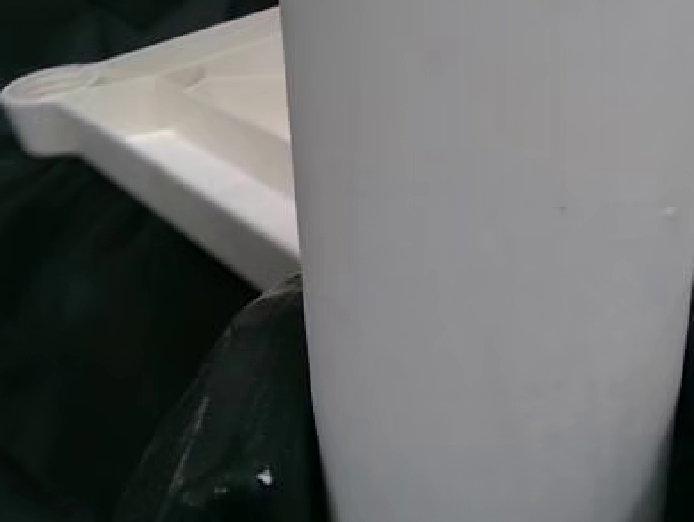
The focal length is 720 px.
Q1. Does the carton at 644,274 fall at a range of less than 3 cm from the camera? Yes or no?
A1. I don't see a carton.

Q2. How much distance separates the camera from the point at 602,473? Reply in plain English.
A2. The distance from the camera to the point at 602,473 is 6.0 cm.

Q3. At which pixel can you see the leg, and how far away, in cm?
A3. 500,255, 5.5 cm

Q4. How far is the point at 360,389 from me, looking through this camera? Reply in plain English.
A4. The distance from the camera to the point at 360,389 is 6.2 cm.

